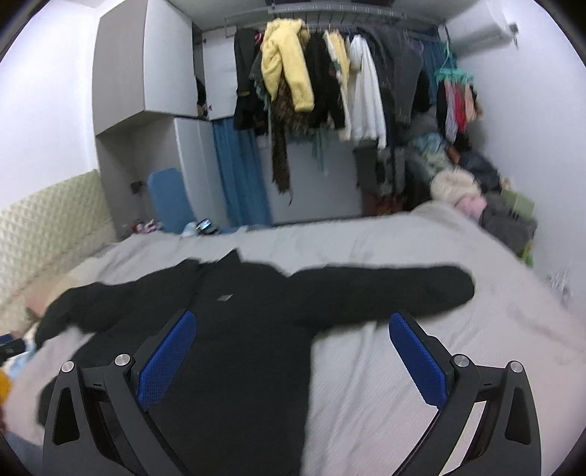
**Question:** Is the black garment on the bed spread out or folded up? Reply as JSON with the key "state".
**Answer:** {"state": "spread out"}

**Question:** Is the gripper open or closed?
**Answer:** The gripper is open.

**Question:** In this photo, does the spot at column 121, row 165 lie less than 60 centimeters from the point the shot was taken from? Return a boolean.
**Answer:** False

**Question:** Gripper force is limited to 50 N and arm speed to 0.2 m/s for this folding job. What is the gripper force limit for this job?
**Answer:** The gripper force limit is 50 N.

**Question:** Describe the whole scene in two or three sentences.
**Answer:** A long-sleeved black garment lies on a bed with a pale sheet, and two dark gripper fingers with blue pads reach in from the bottom of the view. Behind the bed, many clothes hang from a rack near the ceiling, with grey cabinets and a blue curtain to the left. More clothes are piled at the far right, below a white air conditioner on the wall.

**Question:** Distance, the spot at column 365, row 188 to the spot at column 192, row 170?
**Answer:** 155.0 centimeters.

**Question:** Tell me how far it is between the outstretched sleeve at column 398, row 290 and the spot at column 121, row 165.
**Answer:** 177.6 centimeters.

